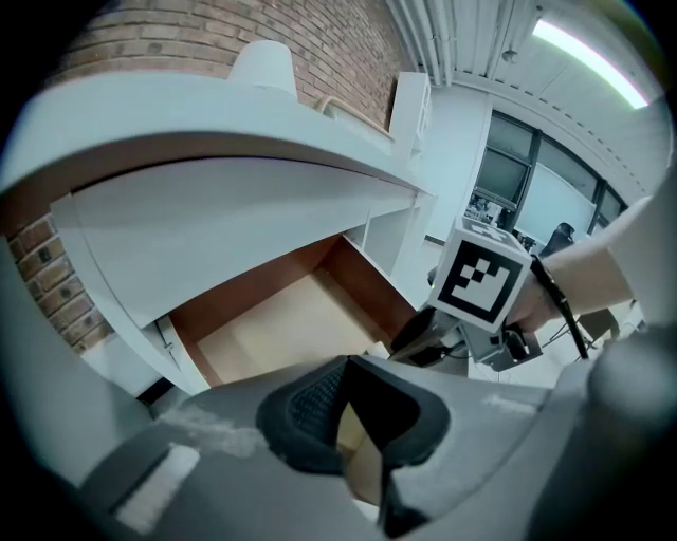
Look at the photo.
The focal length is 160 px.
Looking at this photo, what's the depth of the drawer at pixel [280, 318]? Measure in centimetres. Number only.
24.5
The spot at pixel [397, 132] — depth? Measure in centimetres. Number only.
110.2
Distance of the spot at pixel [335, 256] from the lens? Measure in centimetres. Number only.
31.3
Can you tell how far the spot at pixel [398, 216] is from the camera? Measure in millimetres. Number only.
683
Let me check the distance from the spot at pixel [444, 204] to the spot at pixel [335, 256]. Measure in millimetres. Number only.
2547
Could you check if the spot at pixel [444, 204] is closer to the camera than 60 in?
no
